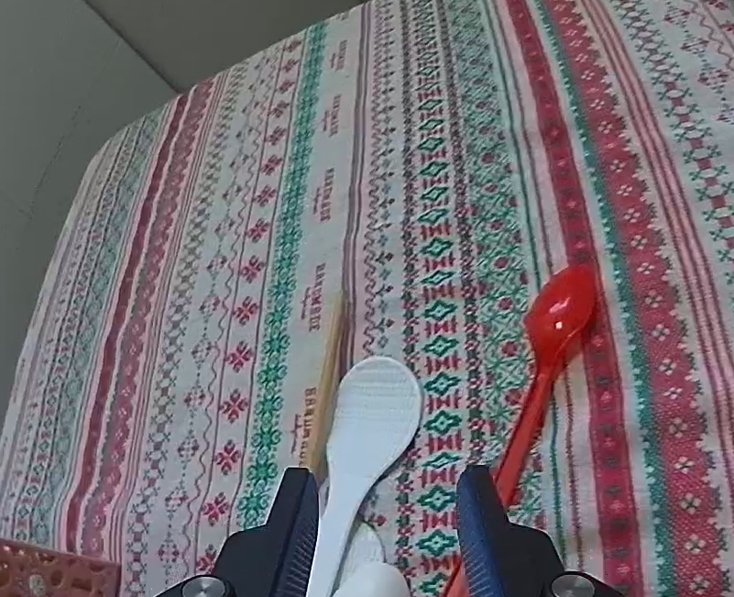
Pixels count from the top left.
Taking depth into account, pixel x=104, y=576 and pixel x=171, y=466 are 7.7cm apart.
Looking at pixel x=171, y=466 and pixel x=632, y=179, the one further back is pixel x=171, y=466.
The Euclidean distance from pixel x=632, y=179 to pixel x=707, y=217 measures 4.2cm.
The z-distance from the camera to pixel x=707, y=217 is 21.6cm.
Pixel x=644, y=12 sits 28.9cm from the camera.
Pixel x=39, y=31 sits 71.7cm from the camera.
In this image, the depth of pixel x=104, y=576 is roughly 26.4cm.
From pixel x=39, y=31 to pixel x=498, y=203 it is 82.8cm.
